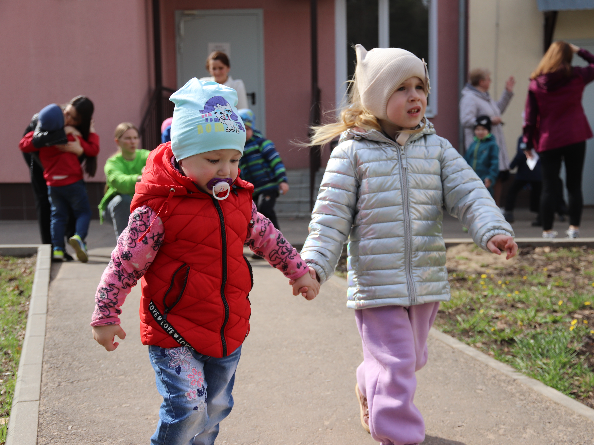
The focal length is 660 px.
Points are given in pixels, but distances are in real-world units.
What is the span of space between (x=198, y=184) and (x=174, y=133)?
20cm

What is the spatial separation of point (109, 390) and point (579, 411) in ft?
7.79

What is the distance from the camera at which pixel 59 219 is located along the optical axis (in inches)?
263

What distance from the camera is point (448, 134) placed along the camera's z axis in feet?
38.0

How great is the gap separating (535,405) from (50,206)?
5.47m

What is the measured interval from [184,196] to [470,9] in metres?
9.90

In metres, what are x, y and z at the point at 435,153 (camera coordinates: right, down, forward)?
(0.62, -0.31, 2.96)

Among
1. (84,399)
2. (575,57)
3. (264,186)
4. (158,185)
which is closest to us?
(158,185)

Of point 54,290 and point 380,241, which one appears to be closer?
point 380,241

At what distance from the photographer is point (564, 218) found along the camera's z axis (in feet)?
33.2

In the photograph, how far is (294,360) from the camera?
3.93 meters

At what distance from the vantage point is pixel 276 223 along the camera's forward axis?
7146 mm

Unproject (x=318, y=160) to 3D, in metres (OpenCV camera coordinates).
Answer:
(0.36, -1.04, 10.95)

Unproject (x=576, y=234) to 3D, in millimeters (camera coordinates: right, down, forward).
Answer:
(3076, 133, 7176)

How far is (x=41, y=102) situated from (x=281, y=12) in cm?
437

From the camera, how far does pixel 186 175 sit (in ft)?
7.71

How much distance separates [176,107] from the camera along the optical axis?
235 cm

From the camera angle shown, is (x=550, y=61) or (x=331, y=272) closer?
(x=331, y=272)

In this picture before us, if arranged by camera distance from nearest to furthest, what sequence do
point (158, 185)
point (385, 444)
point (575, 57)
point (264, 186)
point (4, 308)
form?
point (158, 185) → point (385, 444) → point (4, 308) → point (264, 186) → point (575, 57)

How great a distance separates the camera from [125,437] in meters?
2.96

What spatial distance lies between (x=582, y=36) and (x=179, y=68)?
7086 millimetres

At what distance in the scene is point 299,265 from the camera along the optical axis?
2578 mm

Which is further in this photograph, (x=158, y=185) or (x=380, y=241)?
(x=380, y=241)
